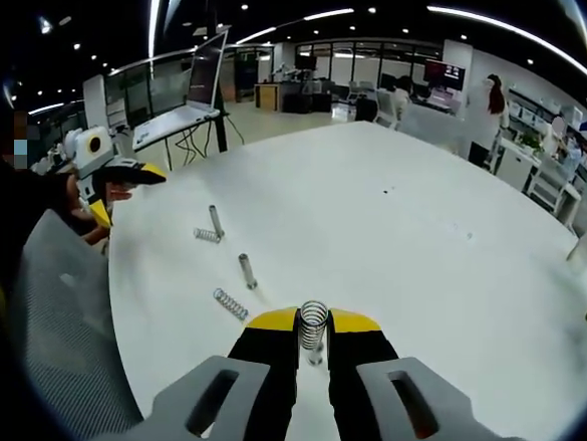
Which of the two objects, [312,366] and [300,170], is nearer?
[312,366]

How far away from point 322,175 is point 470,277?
0.40m

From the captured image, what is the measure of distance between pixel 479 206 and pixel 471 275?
28.8cm

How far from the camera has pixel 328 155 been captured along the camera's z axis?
2.024ft

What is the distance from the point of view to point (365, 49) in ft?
14.15

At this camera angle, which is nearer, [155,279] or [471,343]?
[471,343]

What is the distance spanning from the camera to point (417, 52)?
356.1 centimetres

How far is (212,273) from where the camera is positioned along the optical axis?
289 mm

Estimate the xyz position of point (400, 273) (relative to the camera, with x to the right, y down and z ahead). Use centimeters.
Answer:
(15.8, 8.0, 27.9)

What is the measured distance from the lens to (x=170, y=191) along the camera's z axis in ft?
1.56

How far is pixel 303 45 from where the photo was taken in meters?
4.99

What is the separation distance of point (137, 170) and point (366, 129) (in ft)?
3.08

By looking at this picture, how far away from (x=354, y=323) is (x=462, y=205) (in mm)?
519

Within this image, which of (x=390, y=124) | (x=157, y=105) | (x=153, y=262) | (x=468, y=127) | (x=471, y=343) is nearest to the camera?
(x=471, y=343)

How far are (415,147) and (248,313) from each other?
2.807 feet

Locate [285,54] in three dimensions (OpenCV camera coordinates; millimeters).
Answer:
(-350, -4985, 4980)

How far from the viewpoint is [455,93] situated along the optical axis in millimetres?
1881

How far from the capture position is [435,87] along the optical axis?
6.844 feet

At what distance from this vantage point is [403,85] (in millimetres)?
1913

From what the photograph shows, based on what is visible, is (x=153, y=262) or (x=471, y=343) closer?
(x=471, y=343)

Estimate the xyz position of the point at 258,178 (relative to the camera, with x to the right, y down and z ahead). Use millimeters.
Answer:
(-87, -103, 508)

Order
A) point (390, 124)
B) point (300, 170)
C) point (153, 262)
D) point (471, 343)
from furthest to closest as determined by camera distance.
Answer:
1. point (390, 124)
2. point (300, 170)
3. point (153, 262)
4. point (471, 343)

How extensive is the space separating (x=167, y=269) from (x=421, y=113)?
4.222 ft
